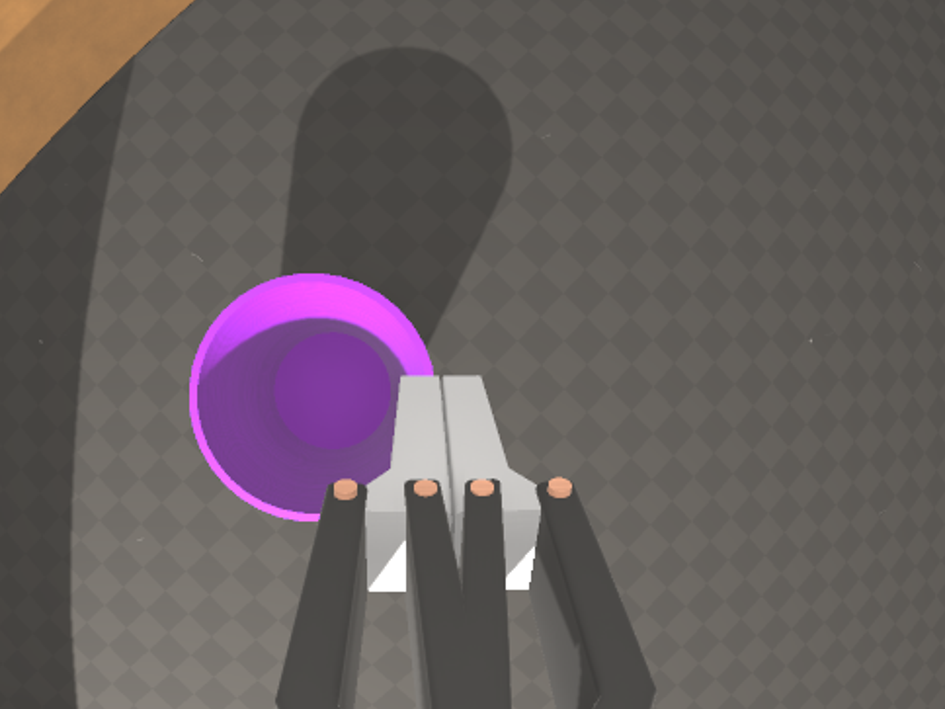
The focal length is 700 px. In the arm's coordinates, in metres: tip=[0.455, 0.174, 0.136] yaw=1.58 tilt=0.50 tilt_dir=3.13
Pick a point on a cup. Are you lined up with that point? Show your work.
Cup: pixel (301, 389)
Spot straight below the gripper: (428, 401)
Offset right in the picture ~ -0.055 m
Offset up in the picture ~ 0.002 m
Picture right, in the arm's axes = (cos(yaw), sin(yaw)) = (cos(1.58), sin(1.58)) = (-0.009, 1.000)
Picture up, in the arm's axes = (-sin(yaw), cos(yaw)) = (-1.000, -0.009)
Move = offset right * picture right + offset up * picture up = -0.055 * (-0.009, 1.000) + 0.002 * (-1.000, -0.009) = (-0.002, -0.055) m
Goal = tip + move = (0.455, 0.174) + (-0.002, -0.055) = (0.453, 0.119) m
Distance to move = sqrt((-0.002)**2 + (-0.055)**2) = 0.055 m
Lined up (within 0.02 m)? 0.055 >= 0.02, so no
